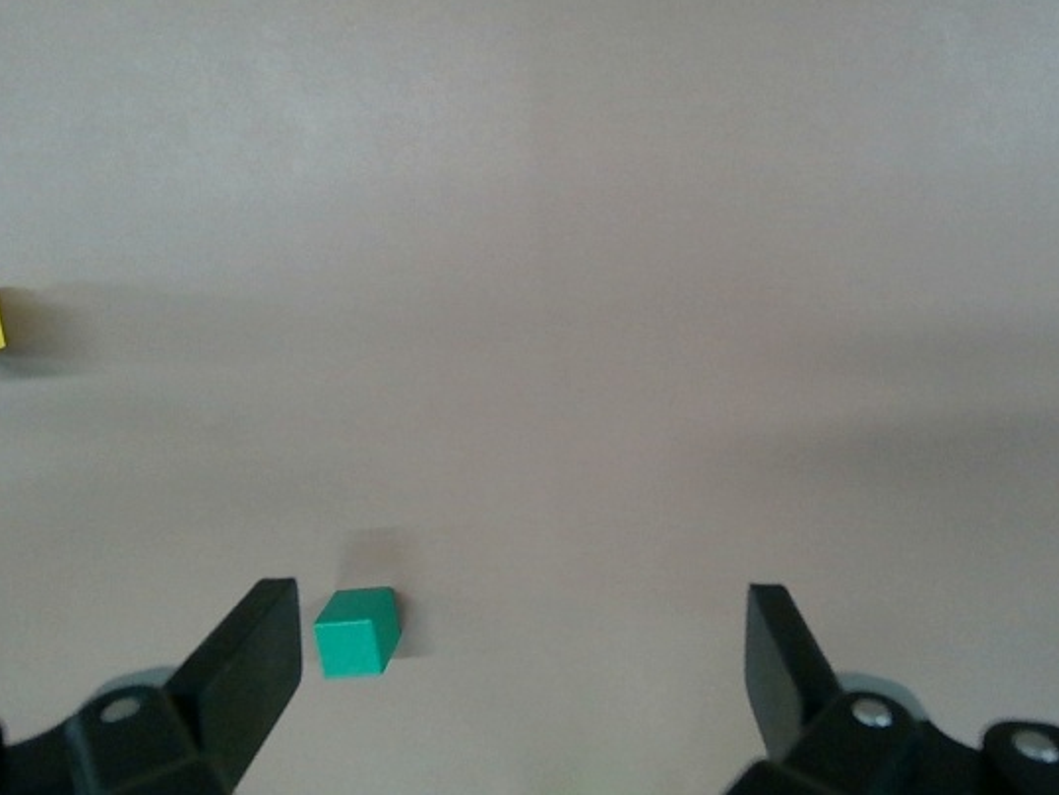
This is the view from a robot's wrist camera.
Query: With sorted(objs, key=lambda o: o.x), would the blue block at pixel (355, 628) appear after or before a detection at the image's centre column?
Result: before
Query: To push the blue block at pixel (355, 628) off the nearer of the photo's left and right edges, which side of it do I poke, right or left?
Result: right
